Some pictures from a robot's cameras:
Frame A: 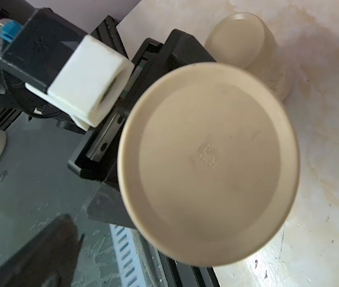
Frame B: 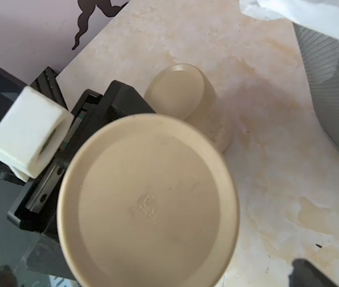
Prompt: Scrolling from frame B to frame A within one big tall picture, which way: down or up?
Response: down

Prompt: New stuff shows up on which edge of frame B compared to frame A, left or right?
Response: right

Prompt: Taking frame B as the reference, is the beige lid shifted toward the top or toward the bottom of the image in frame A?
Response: toward the top

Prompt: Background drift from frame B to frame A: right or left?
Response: right

